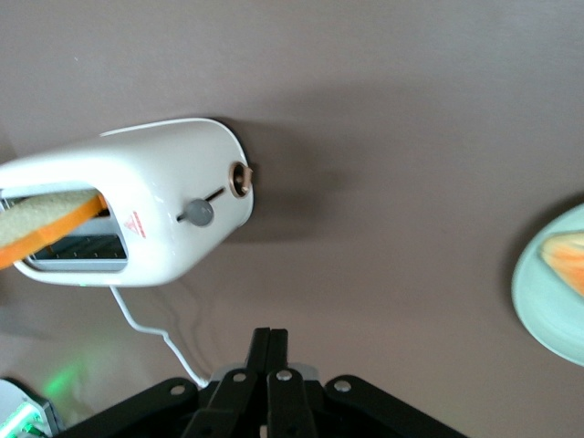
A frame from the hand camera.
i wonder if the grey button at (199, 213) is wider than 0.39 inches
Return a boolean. True
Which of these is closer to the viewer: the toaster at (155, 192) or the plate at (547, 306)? The toaster.
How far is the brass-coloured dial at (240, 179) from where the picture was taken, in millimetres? Approximately 373 millimetres.
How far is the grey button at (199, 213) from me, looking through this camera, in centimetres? Approximately 28.5 centimetres.
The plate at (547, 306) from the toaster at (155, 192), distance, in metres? Approximately 0.394 metres.
